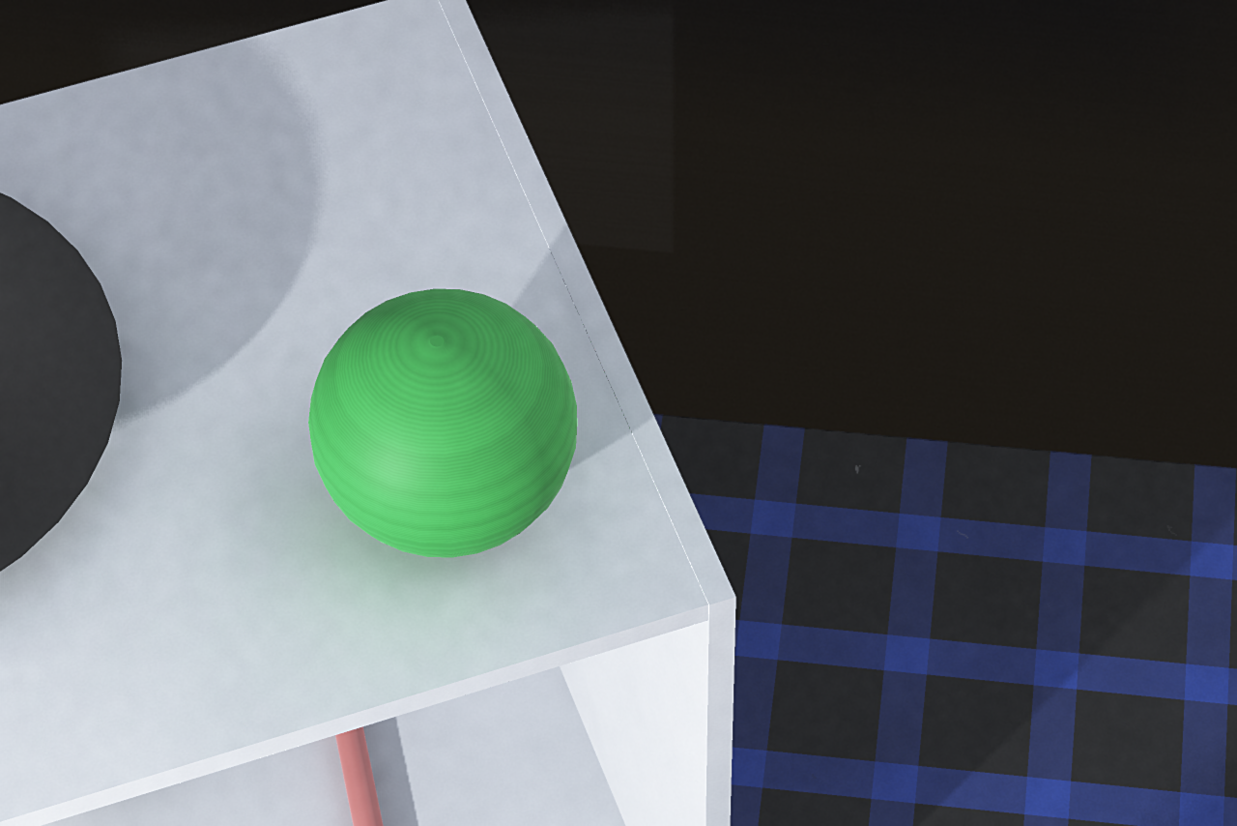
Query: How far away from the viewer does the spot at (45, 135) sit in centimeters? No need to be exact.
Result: Close to 107 cm.
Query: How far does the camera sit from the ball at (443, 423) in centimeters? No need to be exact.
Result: 93 cm or so.
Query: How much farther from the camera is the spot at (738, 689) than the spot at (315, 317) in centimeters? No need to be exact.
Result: The gap is 19 cm.
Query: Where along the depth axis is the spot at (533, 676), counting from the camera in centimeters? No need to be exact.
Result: Estimated at 122 cm.
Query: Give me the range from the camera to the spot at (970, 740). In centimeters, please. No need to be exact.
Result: The camera is 121 cm from the spot at (970, 740).
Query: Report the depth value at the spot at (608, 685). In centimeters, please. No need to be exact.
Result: It's about 114 cm away.
